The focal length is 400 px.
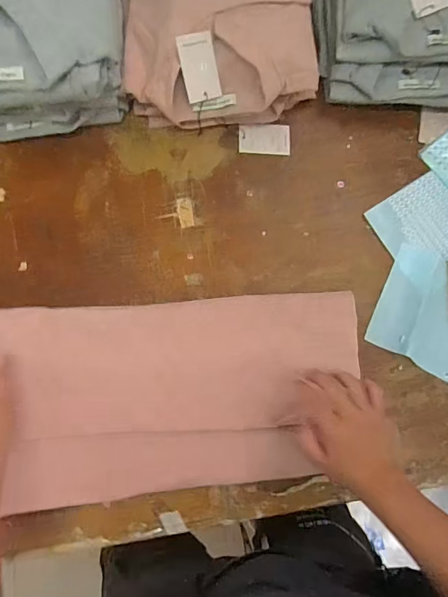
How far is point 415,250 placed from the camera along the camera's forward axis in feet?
2.008

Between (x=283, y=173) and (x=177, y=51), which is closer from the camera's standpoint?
(x=177, y=51)

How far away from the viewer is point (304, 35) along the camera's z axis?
1.846 feet

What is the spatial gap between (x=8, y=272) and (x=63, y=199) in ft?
0.422

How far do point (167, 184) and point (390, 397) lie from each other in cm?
44.8

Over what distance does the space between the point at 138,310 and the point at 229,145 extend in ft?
0.953

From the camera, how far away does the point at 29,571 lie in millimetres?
1256

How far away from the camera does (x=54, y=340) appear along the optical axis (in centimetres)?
50.7

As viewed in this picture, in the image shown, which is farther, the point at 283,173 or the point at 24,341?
the point at 283,173

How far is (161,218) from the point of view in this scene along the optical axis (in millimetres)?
593

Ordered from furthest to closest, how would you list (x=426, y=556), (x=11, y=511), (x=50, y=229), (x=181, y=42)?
(x=50, y=229), (x=181, y=42), (x=11, y=511), (x=426, y=556)

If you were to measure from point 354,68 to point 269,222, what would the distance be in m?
0.262

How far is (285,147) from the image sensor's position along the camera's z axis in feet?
2.058

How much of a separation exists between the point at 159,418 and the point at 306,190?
40.2 cm

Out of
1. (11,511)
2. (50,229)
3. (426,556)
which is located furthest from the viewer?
(50,229)

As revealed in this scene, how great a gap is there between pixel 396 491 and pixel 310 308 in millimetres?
240

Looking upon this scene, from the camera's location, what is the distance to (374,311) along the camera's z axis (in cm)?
60.2

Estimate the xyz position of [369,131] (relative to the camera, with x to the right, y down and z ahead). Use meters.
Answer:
(0.235, -0.269, 0.651)

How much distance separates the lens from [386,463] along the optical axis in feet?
1.455

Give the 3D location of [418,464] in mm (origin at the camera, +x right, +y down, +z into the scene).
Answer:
(273, 234, 569)

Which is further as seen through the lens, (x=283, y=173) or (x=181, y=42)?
(x=283, y=173)

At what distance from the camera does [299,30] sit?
0.560 meters

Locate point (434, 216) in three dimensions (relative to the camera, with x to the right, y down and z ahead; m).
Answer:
(0.332, -0.130, 0.636)
